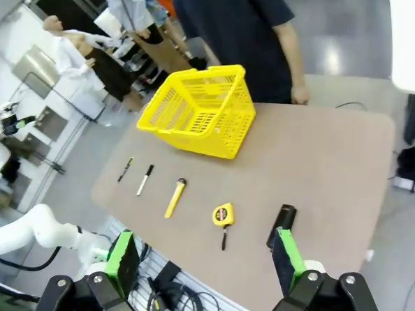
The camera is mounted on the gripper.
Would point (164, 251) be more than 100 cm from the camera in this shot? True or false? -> False.
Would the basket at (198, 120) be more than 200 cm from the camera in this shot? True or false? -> False.
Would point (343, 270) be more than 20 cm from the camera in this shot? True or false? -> True.
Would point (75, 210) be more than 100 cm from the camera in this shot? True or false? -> True.
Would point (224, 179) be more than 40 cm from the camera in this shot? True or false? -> True.
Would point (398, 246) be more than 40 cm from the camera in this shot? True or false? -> True.
